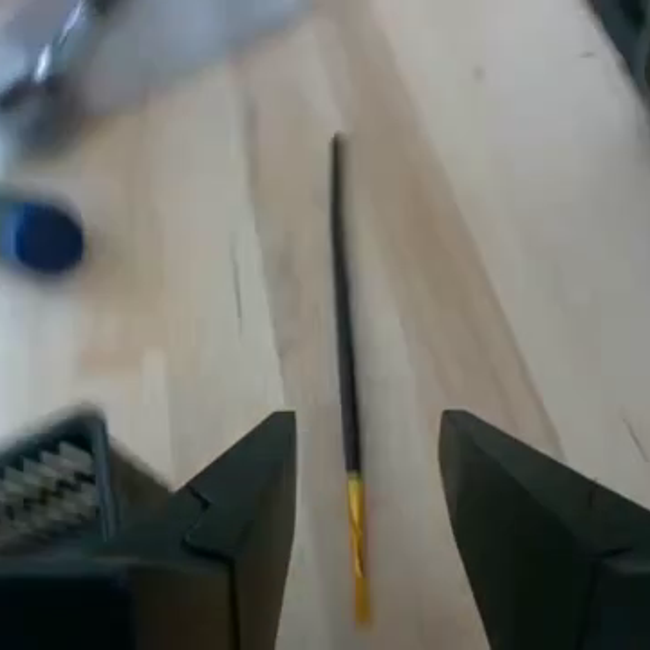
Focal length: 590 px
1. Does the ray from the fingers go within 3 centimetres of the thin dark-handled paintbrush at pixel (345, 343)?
yes
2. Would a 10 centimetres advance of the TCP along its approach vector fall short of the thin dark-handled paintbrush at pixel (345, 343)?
no
